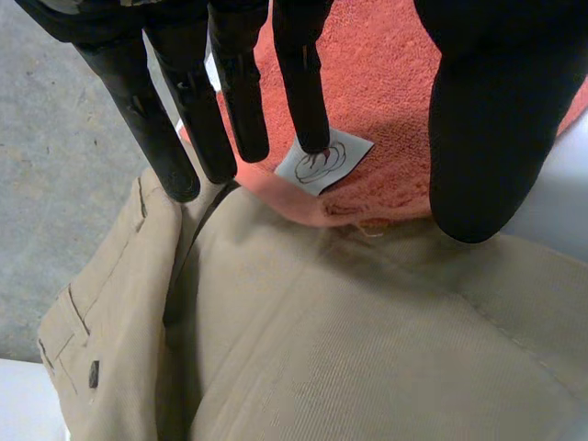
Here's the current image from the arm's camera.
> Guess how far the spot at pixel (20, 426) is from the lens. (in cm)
The camera is 42.7cm from the spot at pixel (20, 426).
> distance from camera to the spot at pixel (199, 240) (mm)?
Depth: 207mm.
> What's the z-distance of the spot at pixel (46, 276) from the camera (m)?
Roughly 0.562m.
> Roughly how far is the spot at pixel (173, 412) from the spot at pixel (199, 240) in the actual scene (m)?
Estimated: 0.090m.
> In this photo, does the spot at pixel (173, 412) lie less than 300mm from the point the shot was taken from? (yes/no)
yes
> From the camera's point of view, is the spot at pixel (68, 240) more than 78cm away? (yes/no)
no
